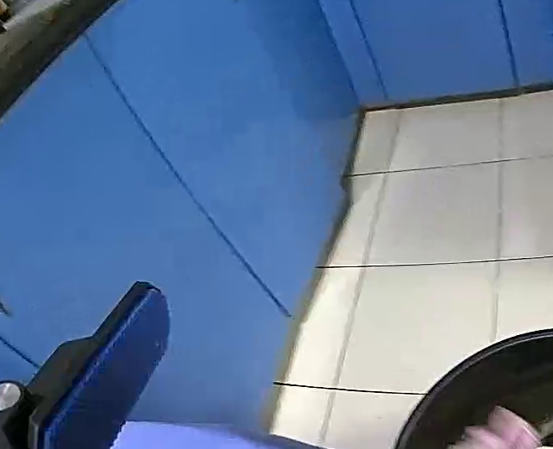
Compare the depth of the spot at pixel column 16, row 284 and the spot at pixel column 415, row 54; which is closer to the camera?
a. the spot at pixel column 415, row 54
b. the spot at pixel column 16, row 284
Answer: b
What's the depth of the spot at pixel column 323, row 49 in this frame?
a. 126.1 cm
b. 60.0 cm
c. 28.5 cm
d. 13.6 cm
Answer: a
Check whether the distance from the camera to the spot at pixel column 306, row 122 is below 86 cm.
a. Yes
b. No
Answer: b
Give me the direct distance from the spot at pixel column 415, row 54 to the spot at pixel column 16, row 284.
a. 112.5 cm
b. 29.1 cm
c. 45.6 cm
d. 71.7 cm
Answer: a
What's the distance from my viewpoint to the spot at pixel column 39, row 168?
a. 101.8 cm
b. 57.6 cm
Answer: b
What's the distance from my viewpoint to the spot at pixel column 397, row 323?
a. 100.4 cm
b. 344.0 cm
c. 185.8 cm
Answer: a
